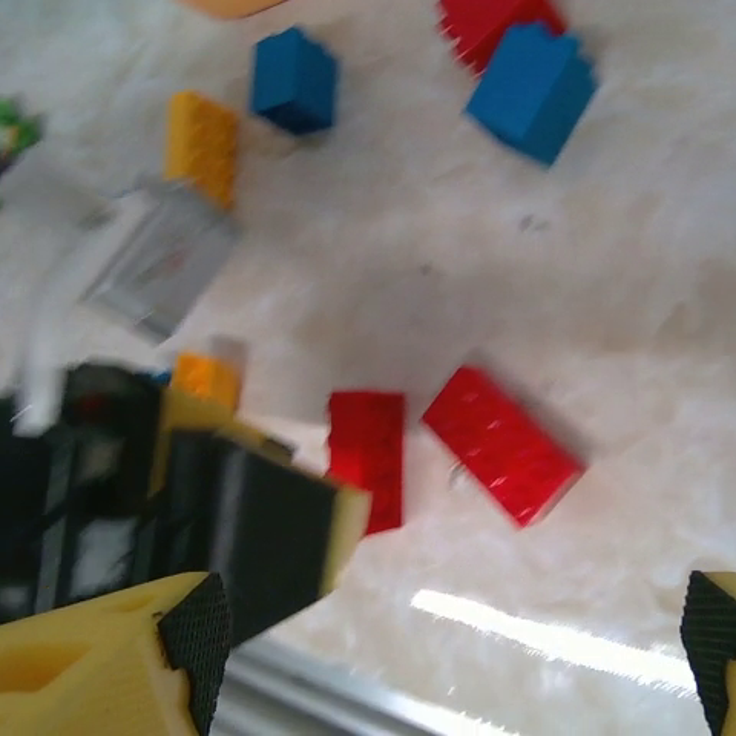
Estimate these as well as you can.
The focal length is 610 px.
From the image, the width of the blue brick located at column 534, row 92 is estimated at 1.7 in.
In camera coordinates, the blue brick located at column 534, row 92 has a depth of 9.0 in.
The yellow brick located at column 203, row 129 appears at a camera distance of 13.5 in.
